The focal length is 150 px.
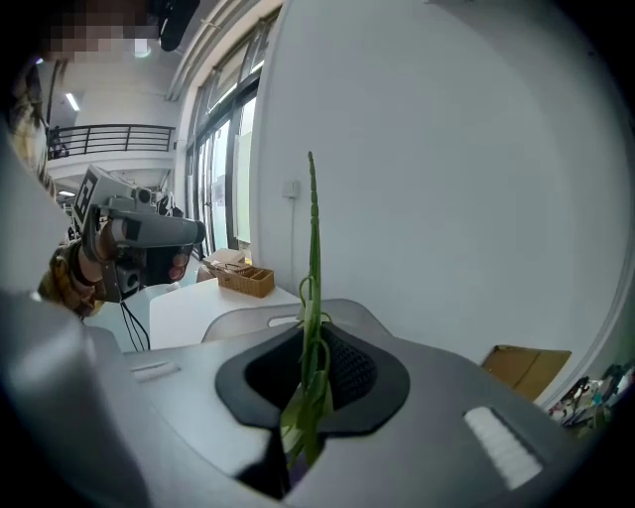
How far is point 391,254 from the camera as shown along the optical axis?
0.53 meters

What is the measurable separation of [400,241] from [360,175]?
0.29m

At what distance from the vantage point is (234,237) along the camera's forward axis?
5.869ft

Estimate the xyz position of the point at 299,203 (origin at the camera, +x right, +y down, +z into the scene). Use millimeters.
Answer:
(-93, -223, 722)

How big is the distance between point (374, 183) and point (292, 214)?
16.89 inches

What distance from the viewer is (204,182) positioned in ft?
6.68

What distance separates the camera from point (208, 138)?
6.095ft

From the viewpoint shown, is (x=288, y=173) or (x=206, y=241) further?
(x=206, y=241)

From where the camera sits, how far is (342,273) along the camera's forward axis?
660mm

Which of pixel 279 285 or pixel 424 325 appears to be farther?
pixel 279 285

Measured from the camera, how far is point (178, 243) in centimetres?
11.0

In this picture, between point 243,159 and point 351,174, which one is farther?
point 243,159

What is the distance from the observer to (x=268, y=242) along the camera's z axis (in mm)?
900

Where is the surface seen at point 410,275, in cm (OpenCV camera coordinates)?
(34.3, 9.9, 50.1)

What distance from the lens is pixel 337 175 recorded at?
0.58 metres

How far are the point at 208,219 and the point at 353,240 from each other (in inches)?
101.33

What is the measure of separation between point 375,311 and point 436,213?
0.45 metres

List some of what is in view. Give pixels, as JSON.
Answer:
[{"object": "stem", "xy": [313, 259]}]
